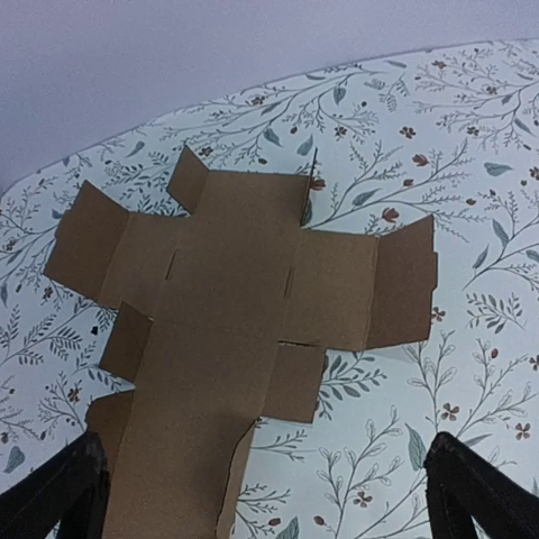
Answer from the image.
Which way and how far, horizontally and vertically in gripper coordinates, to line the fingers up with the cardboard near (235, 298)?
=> Shift 3 cm left and 7 cm down.
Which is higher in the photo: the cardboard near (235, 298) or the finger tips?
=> The cardboard near (235, 298) is higher in the photo.
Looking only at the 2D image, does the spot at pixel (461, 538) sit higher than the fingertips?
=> No.
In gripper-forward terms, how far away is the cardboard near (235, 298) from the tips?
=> The cardboard is 21 cm ahead.
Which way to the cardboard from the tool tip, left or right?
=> Left, judging by the image.
